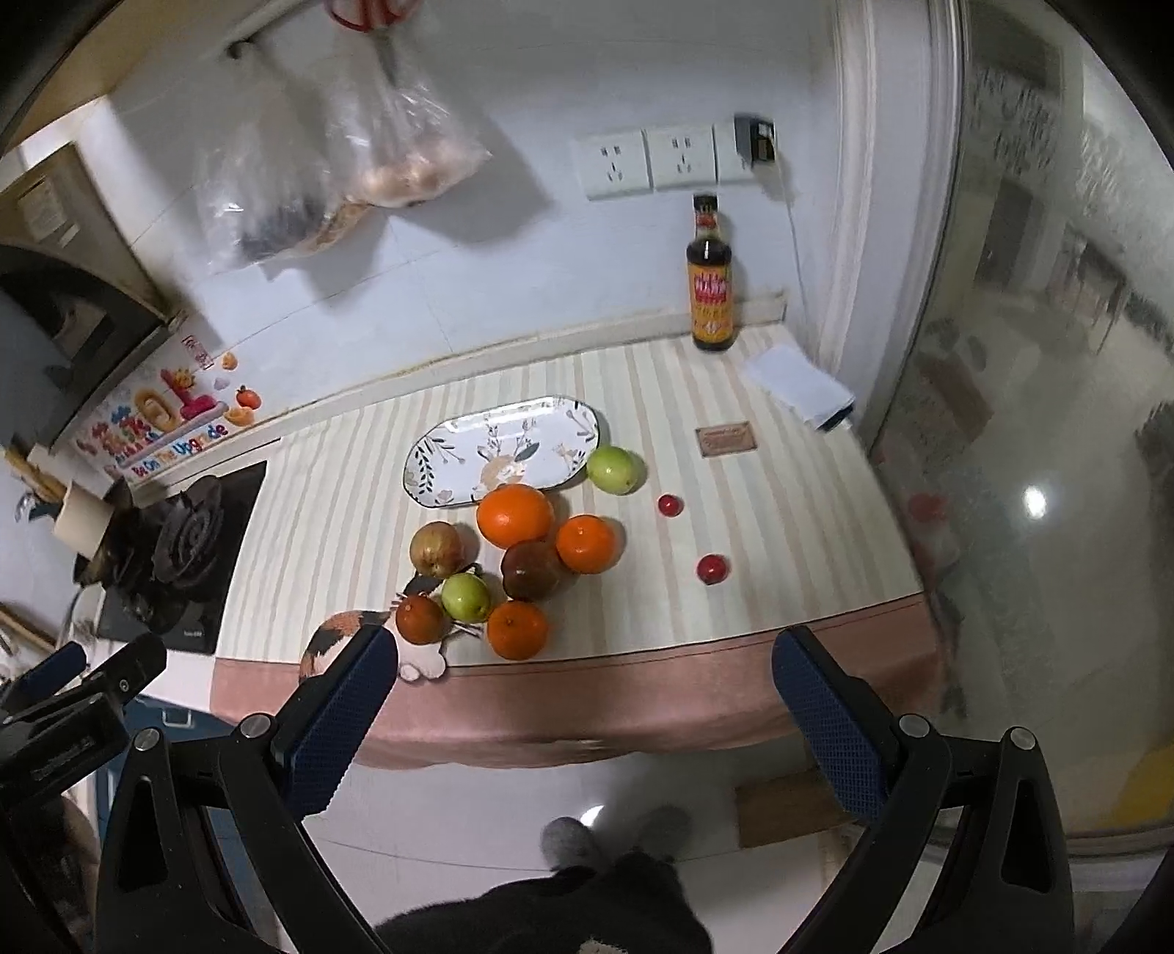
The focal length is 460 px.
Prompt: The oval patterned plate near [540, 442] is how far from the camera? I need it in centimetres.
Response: 61 cm.

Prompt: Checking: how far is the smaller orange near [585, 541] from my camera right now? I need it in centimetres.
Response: 47 cm.

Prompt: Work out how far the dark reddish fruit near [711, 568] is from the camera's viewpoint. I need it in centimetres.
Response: 45 cm.

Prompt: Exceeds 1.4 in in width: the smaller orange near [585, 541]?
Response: Yes.

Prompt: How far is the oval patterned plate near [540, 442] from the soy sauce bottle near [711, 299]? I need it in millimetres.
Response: 311 mm.

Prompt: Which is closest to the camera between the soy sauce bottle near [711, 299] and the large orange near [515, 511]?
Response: The large orange.

